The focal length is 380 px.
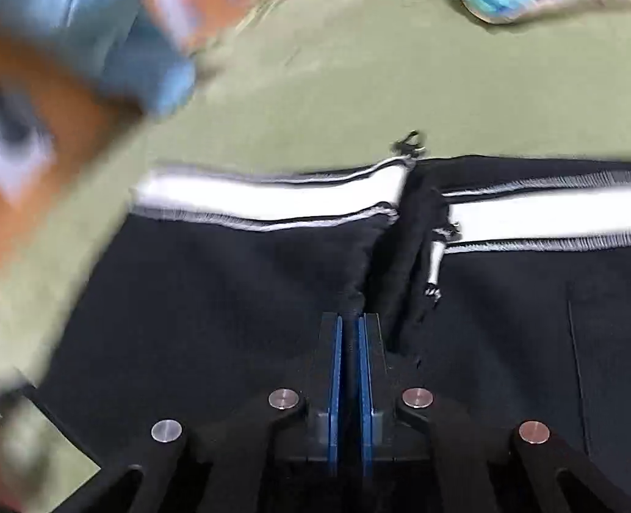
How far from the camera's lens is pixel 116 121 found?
62.1 cm

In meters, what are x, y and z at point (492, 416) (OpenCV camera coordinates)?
(0.076, 0.072, 0.142)

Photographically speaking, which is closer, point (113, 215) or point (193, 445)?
point (193, 445)

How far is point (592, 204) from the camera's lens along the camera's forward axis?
7.11 inches

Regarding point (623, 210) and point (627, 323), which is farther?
point (623, 210)

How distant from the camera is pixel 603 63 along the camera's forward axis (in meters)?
0.290

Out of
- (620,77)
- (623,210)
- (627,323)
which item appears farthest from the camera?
(620,77)

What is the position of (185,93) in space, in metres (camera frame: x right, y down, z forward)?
(-0.228, -0.271, 0.572)

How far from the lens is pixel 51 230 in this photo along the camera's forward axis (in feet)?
1.494

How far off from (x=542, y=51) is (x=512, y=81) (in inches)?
3.70

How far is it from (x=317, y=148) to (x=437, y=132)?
113mm

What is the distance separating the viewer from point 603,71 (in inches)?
11.10

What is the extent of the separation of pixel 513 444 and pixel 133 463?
0.075 meters

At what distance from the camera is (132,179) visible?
455mm

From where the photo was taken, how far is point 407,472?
6.5 centimetres

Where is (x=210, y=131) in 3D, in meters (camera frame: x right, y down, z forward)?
(-0.140, -0.160, 0.460)

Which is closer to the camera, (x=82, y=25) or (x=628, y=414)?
(x=628, y=414)

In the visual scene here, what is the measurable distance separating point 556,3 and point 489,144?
0.356 meters

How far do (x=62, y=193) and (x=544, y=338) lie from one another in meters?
0.681

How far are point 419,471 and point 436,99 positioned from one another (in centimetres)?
34.9

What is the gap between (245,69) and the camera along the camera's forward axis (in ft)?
1.921

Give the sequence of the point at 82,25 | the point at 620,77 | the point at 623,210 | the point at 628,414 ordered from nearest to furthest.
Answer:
the point at 628,414 → the point at 623,210 → the point at 620,77 → the point at 82,25

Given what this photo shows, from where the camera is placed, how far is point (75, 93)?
0.541 metres
